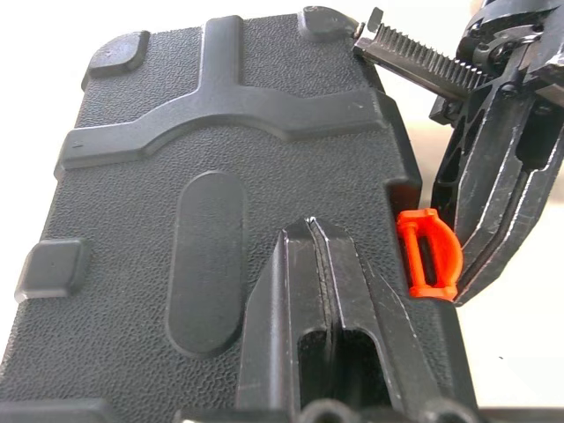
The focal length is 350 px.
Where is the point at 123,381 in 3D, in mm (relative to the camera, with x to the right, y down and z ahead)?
(-37, 39, 80)

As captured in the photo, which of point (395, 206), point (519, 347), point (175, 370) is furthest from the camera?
point (519, 347)

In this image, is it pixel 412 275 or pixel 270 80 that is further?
pixel 270 80

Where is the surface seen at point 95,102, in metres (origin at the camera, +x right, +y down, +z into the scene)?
(-0.068, -0.040, 0.125)

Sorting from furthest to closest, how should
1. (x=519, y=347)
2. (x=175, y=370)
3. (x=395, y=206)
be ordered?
(x=519, y=347) → (x=395, y=206) → (x=175, y=370)

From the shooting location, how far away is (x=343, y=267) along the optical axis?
0.069 meters

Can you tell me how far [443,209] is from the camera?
11.2 cm

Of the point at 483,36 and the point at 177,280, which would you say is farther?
the point at 483,36

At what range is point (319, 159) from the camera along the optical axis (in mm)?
103

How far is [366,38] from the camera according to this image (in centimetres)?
11.4

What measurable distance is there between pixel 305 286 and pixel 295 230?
2.3cm

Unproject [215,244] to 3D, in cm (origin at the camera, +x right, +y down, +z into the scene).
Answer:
(-1.8, 0.9, 9.4)

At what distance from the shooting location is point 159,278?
0.298 feet

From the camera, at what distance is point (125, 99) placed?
0.123 meters

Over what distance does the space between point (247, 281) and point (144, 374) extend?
1.25 inches

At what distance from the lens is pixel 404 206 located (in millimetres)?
101

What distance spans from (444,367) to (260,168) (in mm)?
68

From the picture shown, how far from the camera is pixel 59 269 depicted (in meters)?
0.093

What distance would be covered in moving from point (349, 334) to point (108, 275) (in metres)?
0.068

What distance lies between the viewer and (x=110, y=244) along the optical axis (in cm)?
9.7

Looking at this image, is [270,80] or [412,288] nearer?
[412,288]

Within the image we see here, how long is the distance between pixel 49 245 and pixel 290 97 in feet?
0.274

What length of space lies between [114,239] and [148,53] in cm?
7.8
